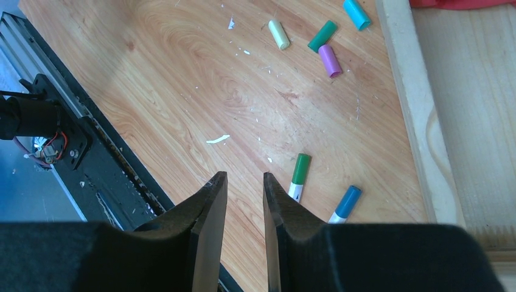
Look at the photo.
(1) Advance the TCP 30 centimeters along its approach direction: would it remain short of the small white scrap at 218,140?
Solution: no
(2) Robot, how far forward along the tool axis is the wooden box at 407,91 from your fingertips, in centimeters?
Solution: 6.5
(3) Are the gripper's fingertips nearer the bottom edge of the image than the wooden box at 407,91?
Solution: yes
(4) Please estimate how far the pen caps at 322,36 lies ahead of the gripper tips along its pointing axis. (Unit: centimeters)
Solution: 16.1
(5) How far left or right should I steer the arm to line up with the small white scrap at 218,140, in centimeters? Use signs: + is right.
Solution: -3.9
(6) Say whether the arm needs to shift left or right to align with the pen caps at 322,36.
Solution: right
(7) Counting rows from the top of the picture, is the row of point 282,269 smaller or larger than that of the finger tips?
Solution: larger
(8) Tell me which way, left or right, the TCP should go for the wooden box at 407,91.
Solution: right
